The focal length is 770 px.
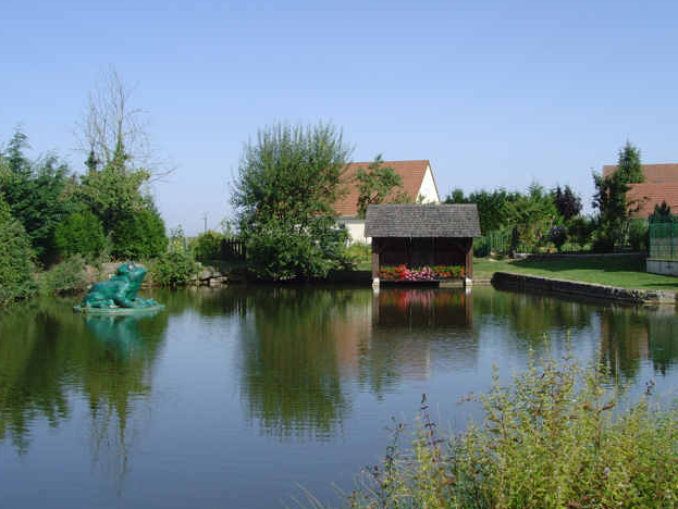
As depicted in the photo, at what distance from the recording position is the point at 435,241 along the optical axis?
33795mm

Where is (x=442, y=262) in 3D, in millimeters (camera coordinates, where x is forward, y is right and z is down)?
(33788, 4562, 361)

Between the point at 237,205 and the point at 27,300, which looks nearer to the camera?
the point at 27,300

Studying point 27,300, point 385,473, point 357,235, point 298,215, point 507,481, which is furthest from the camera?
point 357,235

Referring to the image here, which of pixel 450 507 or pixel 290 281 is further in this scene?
pixel 290 281

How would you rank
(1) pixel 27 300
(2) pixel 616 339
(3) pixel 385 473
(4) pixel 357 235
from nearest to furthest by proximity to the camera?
(3) pixel 385 473
(2) pixel 616 339
(1) pixel 27 300
(4) pixel 357 235

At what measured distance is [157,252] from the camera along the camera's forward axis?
120 ft

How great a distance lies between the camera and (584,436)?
13.9 feet

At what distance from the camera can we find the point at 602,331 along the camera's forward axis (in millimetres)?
16369

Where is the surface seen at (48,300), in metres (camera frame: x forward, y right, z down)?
(26.06, -9.86, 1.57)

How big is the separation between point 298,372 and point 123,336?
6.36m

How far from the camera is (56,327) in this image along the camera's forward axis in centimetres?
1851

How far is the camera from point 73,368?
1297 centimetres

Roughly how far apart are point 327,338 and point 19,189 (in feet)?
57.7

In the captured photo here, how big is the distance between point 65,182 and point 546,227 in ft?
81.9

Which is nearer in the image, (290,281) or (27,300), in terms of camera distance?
(27,300)

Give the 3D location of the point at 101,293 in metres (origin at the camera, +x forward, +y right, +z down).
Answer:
(22.39, -6.92, 1.13)

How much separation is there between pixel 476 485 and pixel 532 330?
42.9ft

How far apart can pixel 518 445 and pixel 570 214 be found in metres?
45.0

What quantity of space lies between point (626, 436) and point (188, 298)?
2500 cm

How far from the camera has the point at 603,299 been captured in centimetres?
2389

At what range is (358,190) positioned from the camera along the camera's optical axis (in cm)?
4589

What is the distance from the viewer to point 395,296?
92.3 ft
